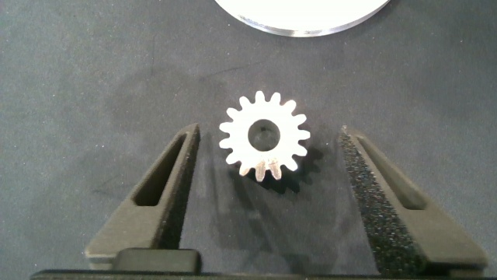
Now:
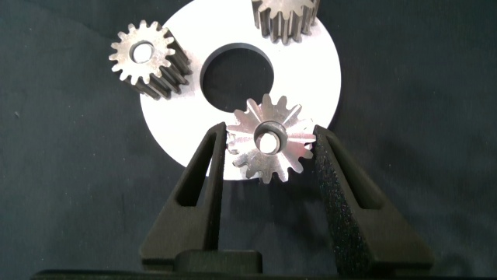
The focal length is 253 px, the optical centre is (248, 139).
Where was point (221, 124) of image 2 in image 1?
on the gripper
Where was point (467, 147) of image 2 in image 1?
out of view
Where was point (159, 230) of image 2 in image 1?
on the gripper
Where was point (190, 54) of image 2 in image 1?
out of view
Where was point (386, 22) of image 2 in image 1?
out of view
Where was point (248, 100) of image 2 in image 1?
moved
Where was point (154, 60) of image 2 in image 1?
out of view
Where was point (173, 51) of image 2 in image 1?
out of view
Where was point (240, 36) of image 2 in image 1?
out of view
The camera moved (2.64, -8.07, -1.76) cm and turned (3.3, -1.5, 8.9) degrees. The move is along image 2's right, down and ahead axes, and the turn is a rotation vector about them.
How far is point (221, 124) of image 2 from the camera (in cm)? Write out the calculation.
Same point in image 1: it moves with the camera, so can't triangulate
Depth: about 11.5 cm
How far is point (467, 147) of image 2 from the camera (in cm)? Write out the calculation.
Same point in image 1: out of view, so can't triangulate
Depth: about 16.0 cm
